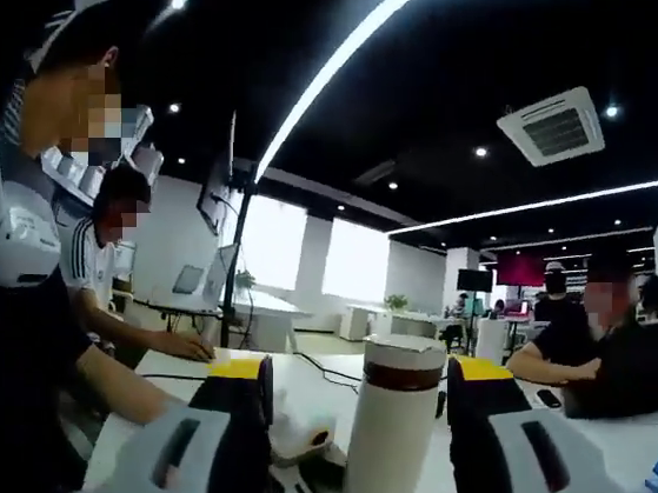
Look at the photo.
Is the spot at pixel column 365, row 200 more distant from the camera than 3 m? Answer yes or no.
yes
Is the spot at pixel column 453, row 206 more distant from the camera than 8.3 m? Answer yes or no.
no
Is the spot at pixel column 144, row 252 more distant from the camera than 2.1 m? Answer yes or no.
yes
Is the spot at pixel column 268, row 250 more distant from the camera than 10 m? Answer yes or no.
no
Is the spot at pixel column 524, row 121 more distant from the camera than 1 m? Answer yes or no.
yes
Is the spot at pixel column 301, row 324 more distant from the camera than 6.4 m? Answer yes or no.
no
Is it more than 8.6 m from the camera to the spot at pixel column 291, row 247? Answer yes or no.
no
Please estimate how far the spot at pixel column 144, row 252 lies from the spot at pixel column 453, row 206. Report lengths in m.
5.82 m
